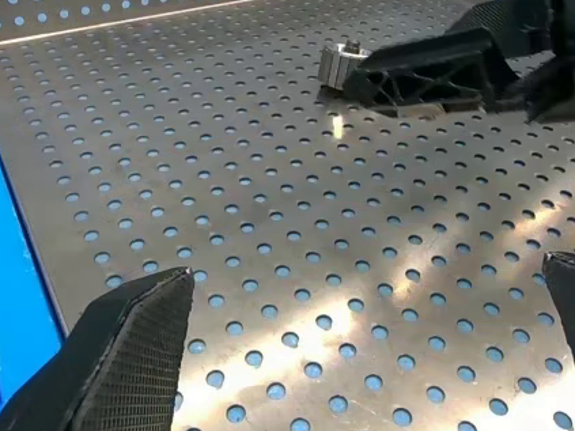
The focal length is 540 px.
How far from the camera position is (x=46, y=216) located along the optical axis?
0.774 feet

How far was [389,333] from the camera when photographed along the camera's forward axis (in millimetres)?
197

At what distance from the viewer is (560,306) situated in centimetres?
9.9

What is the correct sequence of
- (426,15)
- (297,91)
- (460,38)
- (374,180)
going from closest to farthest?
(460,38) < (374,180) < (297,91) < (426,15)

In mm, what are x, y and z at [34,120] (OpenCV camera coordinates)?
(-133, -50, 290)

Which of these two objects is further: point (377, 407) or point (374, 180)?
point (374, 180)

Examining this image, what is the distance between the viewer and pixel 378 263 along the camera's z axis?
0.223 m

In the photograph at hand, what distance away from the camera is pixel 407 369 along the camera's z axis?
0.615 feet

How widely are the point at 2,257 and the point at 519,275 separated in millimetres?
188

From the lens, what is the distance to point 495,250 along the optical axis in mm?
231

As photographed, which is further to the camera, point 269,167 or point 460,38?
point 269,167

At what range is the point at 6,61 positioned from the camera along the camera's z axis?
1.099ft

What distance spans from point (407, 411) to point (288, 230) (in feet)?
0.301

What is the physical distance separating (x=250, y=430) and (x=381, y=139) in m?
0.174

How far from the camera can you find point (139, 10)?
0.392m

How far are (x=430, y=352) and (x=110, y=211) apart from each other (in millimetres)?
147

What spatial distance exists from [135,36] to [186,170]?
6.03 inches

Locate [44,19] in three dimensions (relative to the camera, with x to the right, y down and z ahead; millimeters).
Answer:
(-162, -131, 364)

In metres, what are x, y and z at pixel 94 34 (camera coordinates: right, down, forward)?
(-0.130, -0.122, 0.367)

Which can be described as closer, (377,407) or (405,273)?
(377,407)

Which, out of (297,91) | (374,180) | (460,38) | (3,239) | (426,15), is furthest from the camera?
(426,15)

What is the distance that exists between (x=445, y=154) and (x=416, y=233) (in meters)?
0.069

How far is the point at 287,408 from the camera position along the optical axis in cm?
17.5
